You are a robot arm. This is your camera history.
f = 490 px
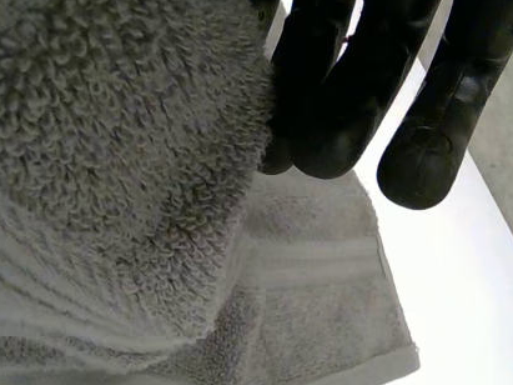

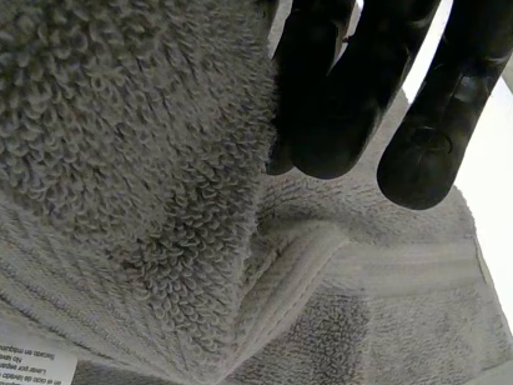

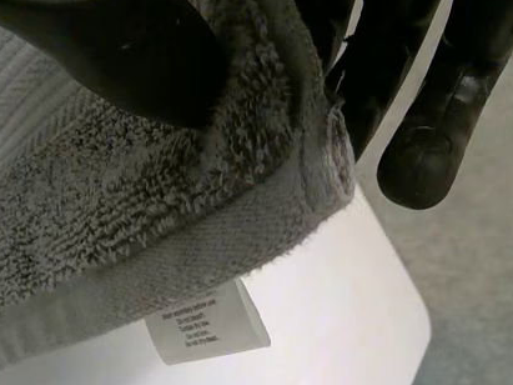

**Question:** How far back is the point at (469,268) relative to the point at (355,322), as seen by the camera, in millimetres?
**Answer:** 128 millimeters

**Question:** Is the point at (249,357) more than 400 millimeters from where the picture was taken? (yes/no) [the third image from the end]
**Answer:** no

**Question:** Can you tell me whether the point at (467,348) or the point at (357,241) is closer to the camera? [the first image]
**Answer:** the point at (357,241)

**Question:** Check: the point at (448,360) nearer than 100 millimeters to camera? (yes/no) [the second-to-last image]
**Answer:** no

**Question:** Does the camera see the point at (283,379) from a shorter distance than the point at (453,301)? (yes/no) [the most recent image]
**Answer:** yes

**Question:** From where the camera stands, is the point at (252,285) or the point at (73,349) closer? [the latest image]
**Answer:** the point at (73,349)

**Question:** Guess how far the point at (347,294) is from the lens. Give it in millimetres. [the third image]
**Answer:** 584 millimeters

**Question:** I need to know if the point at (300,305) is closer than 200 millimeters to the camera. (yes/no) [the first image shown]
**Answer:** no

